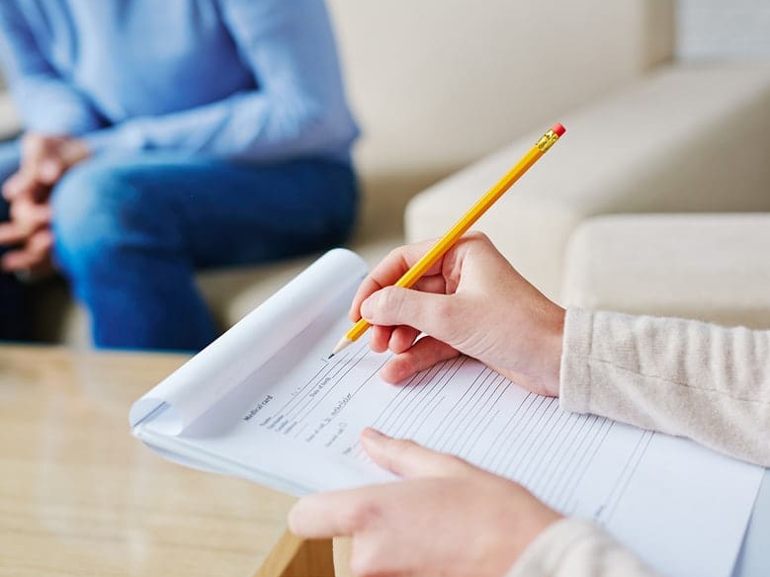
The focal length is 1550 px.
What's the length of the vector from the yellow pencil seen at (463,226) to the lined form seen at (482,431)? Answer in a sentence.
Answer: The lined form seen at (482,431) lies at a distance from the yellow pencil seen at (463,226) of about 11.3 centimetres.
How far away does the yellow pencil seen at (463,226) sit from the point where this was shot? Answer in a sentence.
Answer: From the viewpoint of this photo, the yellow pencil seen at (463,226) is 77.7 centimetres away.
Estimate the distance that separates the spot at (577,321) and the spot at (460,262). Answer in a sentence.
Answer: Measured point to point, the spot at (577,321) and the spot at (460,262) are 7.3 centimetres apart.
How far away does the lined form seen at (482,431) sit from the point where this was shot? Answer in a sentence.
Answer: The lined form seen at (482,431) has a depth from the camera of 72.1 centimetres.
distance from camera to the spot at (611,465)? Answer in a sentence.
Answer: Seen from the camera, the spot at (611,465) lies at a depth of 70.7 centimetres.
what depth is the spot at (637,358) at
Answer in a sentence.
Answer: The spot at (637,358) appears at a camera distance of 73.6 centimetres.
